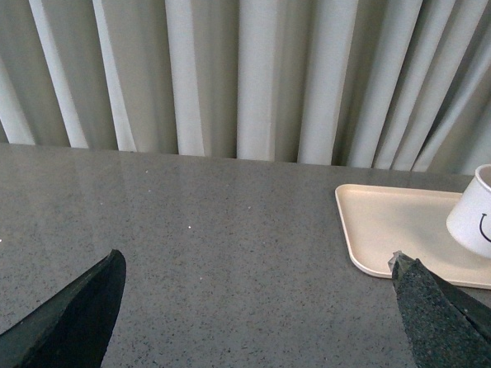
For alignment with the mug, is a left correction of the hand required?
a: Yes b: No

b

How far forward must the end effector still travel before its fingertips draw even with the mug?
a: 162 mm b: 240 mm

b

